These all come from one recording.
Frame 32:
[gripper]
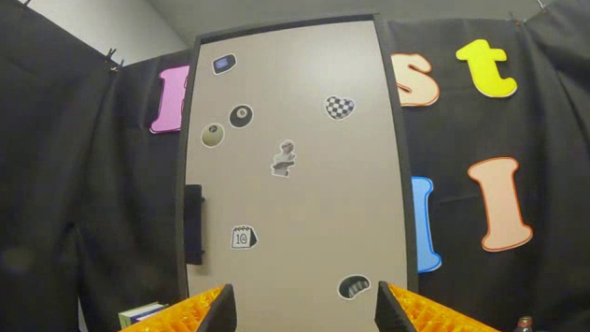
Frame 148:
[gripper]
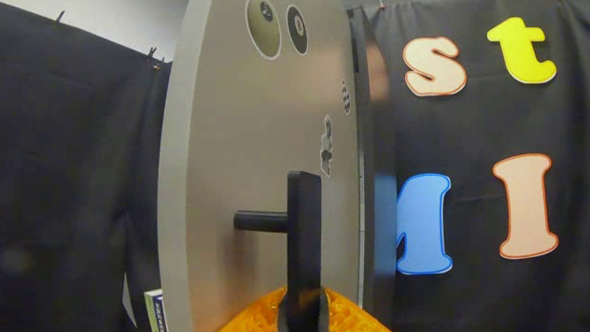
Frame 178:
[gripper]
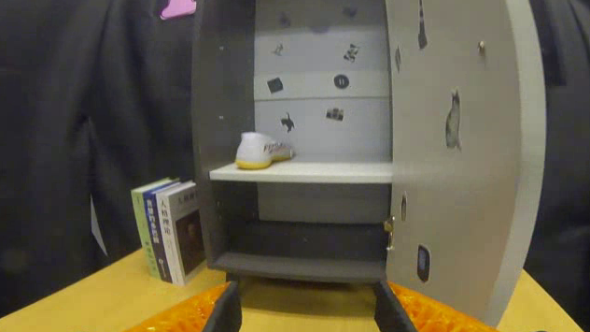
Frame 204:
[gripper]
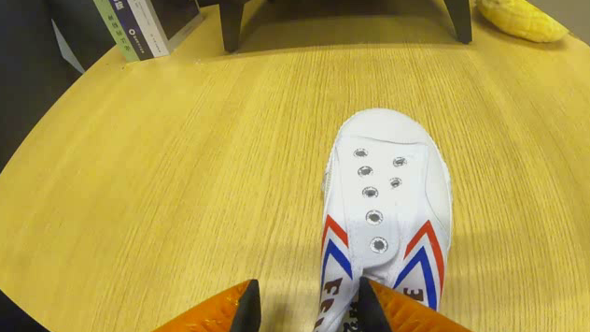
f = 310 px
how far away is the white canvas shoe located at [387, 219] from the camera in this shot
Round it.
It's about 14 cm away.
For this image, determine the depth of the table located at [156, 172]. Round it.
Looks like 27 cm.
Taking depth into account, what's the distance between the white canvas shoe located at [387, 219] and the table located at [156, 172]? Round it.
~22 cm
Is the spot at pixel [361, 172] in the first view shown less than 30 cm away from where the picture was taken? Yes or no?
no
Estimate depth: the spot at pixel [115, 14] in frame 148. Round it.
I'd estimate 139 cm.
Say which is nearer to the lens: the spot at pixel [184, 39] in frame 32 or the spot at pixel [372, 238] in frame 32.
Should be the spot at pixel [372, 238] in frame 32.
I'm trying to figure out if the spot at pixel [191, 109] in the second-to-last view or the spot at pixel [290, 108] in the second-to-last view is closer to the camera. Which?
It's the spot at pixel [191, 109] in the second-to-last view.
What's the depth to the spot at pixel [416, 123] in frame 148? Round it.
It's about 82 cm away.
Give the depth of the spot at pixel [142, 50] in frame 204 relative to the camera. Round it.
Somewhere near 43 cm.
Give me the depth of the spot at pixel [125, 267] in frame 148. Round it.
103 cm or so.
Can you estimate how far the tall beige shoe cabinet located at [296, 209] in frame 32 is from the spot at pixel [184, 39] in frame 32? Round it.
I get 287 cm.
